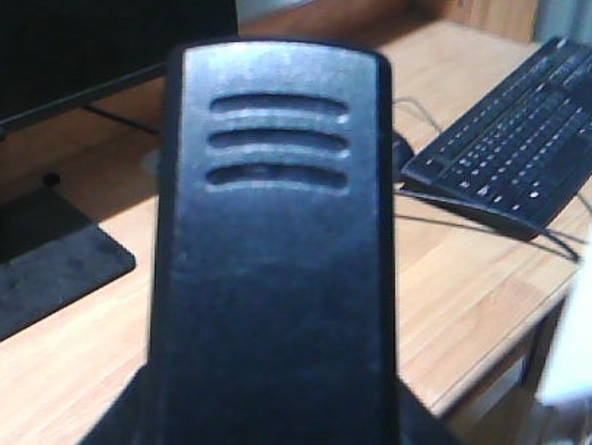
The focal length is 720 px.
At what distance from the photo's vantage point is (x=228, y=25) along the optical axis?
69.0 centimetres

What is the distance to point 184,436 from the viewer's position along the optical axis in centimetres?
8.2

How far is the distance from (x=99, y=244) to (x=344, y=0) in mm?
587

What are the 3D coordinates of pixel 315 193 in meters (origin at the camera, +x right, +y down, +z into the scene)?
(0.003, -0.004, 0.094)

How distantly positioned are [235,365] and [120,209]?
2.251 ft

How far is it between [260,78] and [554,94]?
2.849 ft

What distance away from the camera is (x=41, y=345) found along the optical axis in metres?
0.59

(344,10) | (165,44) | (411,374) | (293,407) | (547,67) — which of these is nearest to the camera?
(293,407)

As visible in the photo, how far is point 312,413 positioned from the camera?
0.08 meters

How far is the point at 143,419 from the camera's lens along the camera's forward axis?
0.282 ft

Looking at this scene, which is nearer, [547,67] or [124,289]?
[124,289]

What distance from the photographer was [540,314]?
0.63m

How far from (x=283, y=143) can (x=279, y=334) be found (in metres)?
0.03

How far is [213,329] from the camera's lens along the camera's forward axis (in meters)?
0.09

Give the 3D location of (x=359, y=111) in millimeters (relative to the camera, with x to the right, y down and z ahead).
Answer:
(9, -15, 99)

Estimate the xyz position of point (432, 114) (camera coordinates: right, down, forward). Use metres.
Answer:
(0.170, -0.135, 0.916)

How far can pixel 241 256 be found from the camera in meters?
0.09

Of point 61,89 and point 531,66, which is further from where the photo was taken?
point 531,66

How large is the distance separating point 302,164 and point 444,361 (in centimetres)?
51.4

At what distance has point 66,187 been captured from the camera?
2.561 feet

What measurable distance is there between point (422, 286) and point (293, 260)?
0.57 metres

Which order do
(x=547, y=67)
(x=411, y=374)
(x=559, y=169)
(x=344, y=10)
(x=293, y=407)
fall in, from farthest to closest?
(x=344, y=10)
(x=547, y=67)
(x=559, y=169)
(x=411, y=374)
(x=293, y=407)

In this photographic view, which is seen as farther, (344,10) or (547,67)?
(344,10)
